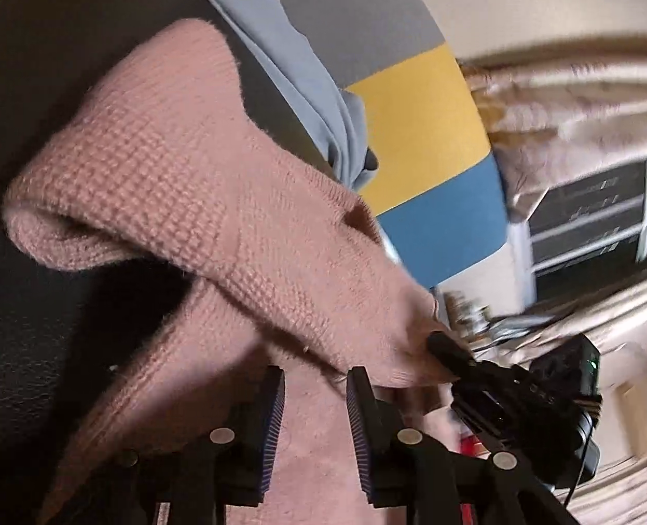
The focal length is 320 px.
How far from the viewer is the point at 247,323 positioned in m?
0.119

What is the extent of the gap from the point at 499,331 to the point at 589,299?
654mm

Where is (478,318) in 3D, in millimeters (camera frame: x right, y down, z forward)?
(783, 271, 1460)

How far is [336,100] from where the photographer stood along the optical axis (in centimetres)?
66.3

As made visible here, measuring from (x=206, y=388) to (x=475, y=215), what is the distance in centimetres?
110.3

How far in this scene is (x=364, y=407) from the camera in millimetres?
91

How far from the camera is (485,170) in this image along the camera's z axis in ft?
3.086

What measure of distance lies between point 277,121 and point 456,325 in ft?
4.704

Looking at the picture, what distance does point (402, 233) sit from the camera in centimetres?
102.6

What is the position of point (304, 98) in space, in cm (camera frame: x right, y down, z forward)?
(-3.5, -31.7, 55.6)

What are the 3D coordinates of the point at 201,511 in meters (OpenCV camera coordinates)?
(-0.024, 0.049, 0.045)

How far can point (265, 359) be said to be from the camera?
0.128m

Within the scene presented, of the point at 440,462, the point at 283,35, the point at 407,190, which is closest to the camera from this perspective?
the point at 440,462

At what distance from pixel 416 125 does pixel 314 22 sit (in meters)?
0.412

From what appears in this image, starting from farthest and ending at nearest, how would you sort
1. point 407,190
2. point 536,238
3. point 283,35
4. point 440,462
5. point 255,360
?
point 536,238
point 407,190
point 283,35
point 255,360
point 440,462

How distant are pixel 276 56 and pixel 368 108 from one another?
36.6 centimetres

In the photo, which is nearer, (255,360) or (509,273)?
(255,360)

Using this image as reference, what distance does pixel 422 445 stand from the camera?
6.8cm

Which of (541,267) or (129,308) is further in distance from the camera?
(541,267)

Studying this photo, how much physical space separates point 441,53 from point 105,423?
1.023 metres

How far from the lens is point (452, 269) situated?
112.9 cm

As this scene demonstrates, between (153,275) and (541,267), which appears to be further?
(541,267)

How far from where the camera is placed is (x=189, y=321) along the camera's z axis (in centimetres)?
9.0
